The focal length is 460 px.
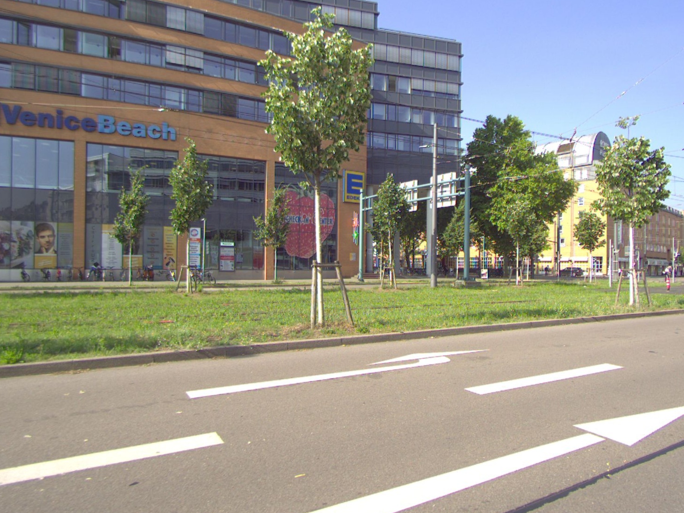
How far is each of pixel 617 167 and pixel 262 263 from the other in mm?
31072

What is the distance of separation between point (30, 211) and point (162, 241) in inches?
378

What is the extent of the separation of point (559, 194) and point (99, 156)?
2035 inches

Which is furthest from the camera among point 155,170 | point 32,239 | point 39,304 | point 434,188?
point 155,170

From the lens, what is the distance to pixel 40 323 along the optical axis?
9426mm

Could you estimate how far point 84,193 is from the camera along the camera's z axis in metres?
35.4

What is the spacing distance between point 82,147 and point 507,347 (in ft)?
121

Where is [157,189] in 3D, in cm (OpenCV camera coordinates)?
(-1529, -533, 3771)

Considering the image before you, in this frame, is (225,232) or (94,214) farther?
(225,232)

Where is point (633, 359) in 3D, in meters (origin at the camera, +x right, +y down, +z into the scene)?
(4.38, 1.49, 6.97)

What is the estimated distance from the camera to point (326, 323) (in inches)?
350

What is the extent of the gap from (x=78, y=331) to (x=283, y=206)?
27.5m

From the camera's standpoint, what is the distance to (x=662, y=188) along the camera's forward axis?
47.7 ft

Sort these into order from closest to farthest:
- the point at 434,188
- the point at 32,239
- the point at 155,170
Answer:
the point at 434,188
the point at 32,239
the point at 155,170

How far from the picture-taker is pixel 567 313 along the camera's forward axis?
1139 cm

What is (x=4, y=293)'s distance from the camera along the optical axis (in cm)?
1604

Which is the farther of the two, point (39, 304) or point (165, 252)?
point (165, 252)

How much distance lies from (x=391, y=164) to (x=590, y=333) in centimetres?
4393

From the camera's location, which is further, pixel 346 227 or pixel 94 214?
pixel 346 227

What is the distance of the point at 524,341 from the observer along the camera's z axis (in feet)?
26.6

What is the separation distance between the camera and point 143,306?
1361 centimetres

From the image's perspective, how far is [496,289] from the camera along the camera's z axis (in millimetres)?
25221

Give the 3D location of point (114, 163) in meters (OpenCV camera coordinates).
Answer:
(-19.83, -7.79, 39.57)
